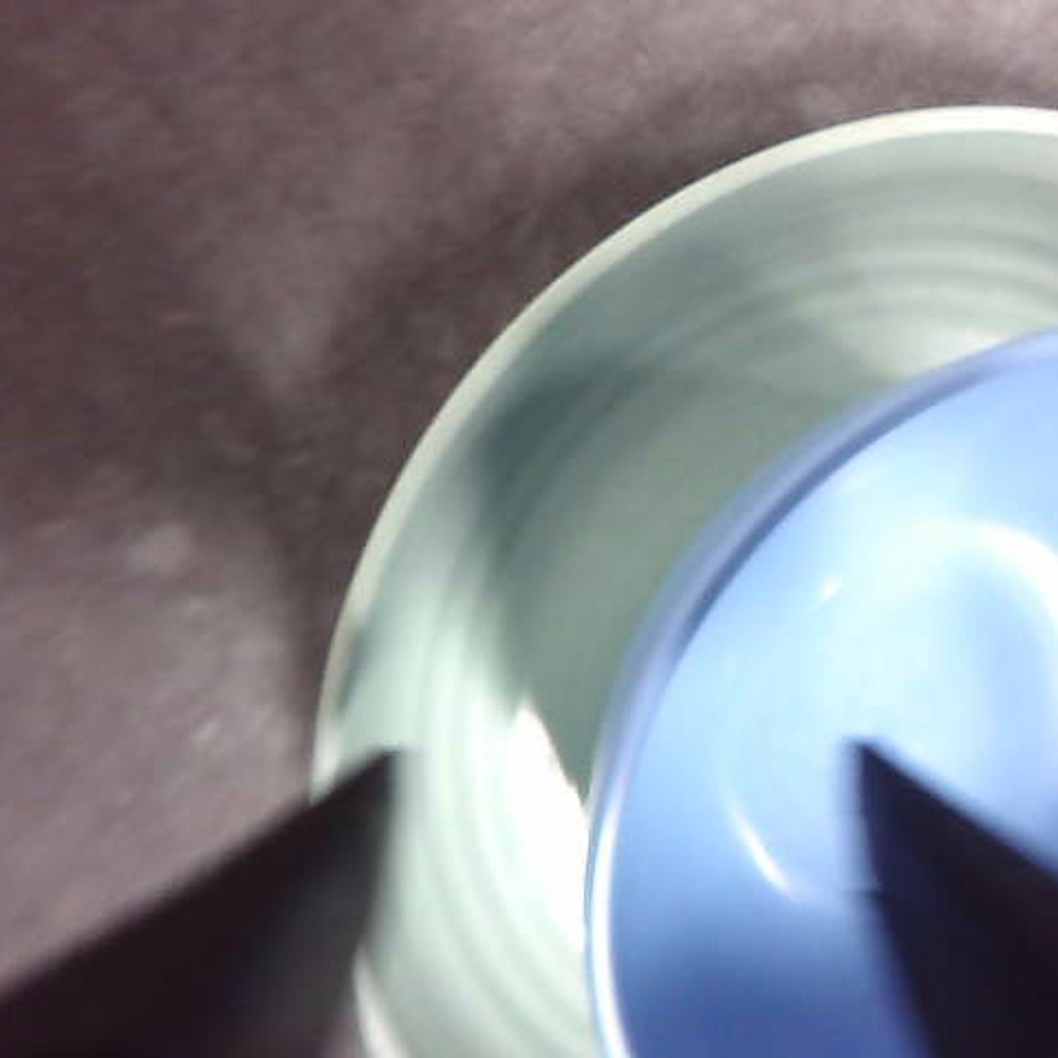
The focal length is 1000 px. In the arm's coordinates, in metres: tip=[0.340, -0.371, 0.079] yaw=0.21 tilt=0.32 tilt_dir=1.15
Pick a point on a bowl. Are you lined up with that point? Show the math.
Bowl: at (869, 252)
Going straight down, the gripper lands at: (637, 771)
Offset right in the picture ≈ 0.043 m
Offset up in the picture ≈ 0.069 m
Picture right, in the arm's axes = (cos(yaw), sin(yaw)) = (cos(0.21), sin(0.21)) = (0.978, 0.208)
Picture up, in the arm's axes = (-sin(yaw), cos(yaw)) = (-0.208, 0.978)
Move = offset right * picture right + offset up * picture up = 0.043 * (0.978, 0.208) + 0.069 * (-0.208, 0.978) = (0.028, 0.076) m
Target = tip + move = (0.340, -0.371) + (0.028, 0.076) = (0.368, -0.295) m
Length of the move = sqrt(0.028^2 + 0.076^2) = 0.081 m
Lined up (within 0.02 m)? 0.081 >= 0.02, so no
